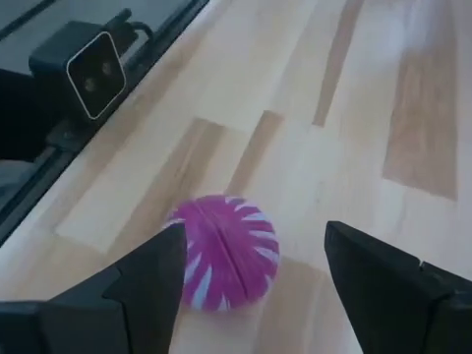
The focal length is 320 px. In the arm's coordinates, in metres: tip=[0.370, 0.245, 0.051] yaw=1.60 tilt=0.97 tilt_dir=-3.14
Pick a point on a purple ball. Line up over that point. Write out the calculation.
Purple ball: pixel (232, 259)
Going straight down, the gripper lands at: (249, 260)
Error right in the picture ≈ -0.007 m
Error up in the picture ≈ 0.000 m
Picture right, in the arm's axes = (cos(yaw), sin(yaw)) = (cos(1.60), sin(1.60)) = (-0.029, 1.000)
Picture up, in the arm's axes = (-sin(yaw), cos(yaw)) = (-1.000, -0.029)
Move = error right × picture right + error up × picture up = -0.007 × (-0.029, 1.000) + 0.000 × (-1.000, -0.029) = (0.000, -0.007) m
Target = tip + move = (0.370, 0.245) + (0.000, -0.007) = (0.370, 0.238) m
Distance to move = √(0.000² + (-0.007)²) = 0.007 m
Lined up before the move (within 0.02 m)? 0.007 < 0.02, so yes
